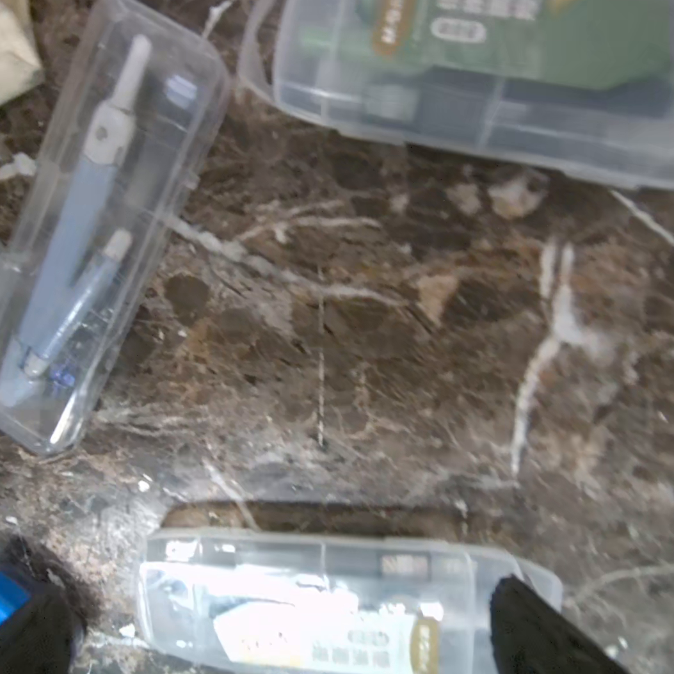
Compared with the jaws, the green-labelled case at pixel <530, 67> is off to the right.
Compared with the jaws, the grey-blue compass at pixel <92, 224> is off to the left.
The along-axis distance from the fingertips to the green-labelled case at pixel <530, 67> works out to 6.9 cm.
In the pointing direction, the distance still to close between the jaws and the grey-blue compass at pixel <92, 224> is 8.4 cm.
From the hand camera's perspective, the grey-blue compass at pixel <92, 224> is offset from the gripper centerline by 6.2 cm up.
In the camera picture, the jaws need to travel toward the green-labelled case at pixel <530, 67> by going up.
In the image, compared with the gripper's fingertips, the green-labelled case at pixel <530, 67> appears higher.
